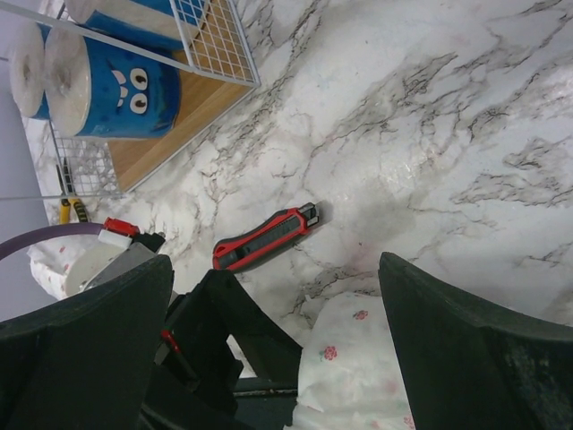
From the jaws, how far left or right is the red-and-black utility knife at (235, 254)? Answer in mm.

left 49 millimeters

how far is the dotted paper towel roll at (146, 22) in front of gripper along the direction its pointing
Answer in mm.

about 274 millimeters

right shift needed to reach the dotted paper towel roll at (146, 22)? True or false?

false

